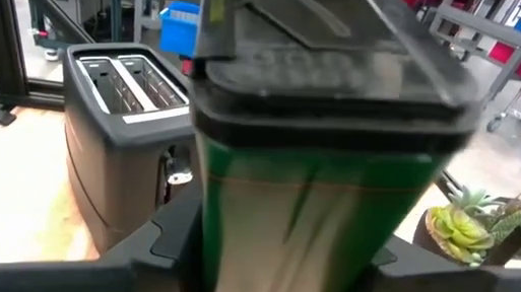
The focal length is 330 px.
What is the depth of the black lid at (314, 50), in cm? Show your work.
Actual span ≈ 3.5 cm
Endpoints: (197, 47), (448, 54)
Apparent span = √((448 - 197)² + (54 - 47)²) = 251 px
Depth = focal length · actual span / apparent span = 330 · 3.5 / 251 = 4.6 cm
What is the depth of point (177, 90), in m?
0.356
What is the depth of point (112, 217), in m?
0.300
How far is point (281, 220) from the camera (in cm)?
5.2
